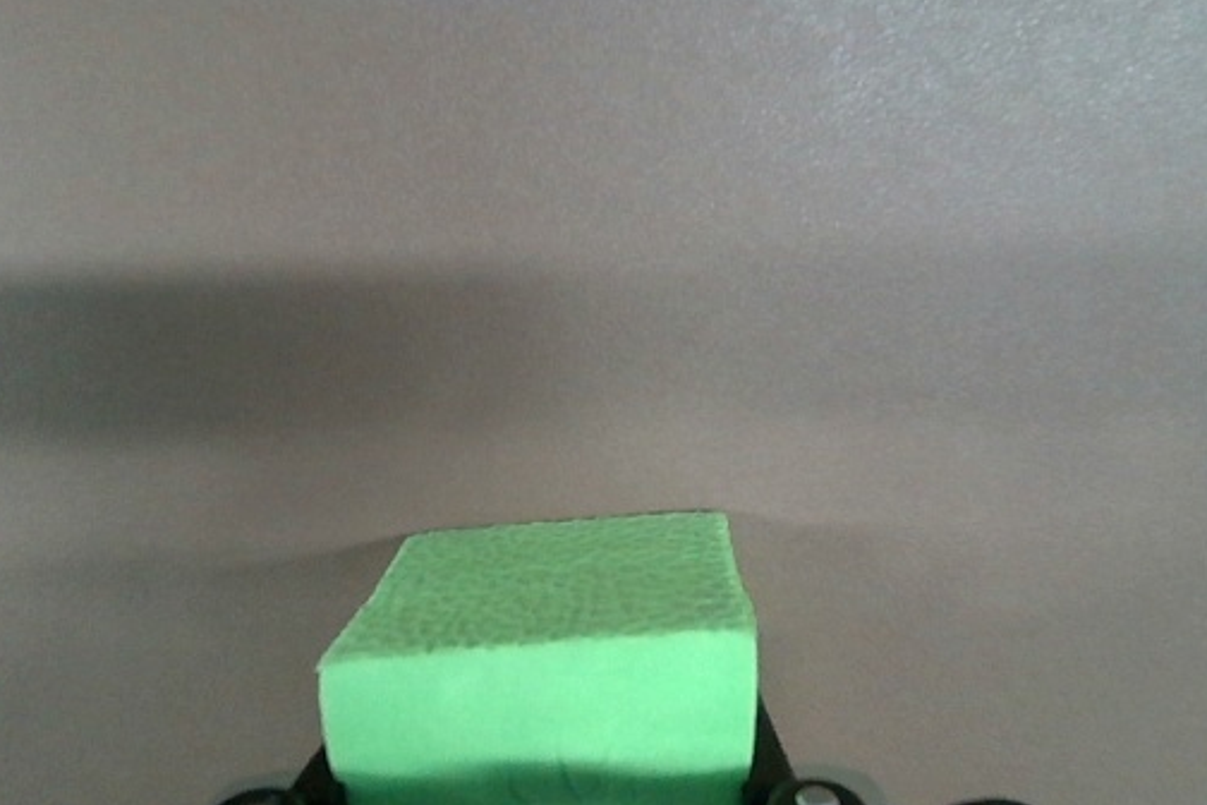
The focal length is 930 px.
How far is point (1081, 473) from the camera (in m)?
0.173
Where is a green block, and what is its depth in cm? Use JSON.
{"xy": [540, 686], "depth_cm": 11.4}
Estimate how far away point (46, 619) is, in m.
0.174
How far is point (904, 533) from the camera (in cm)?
17.4
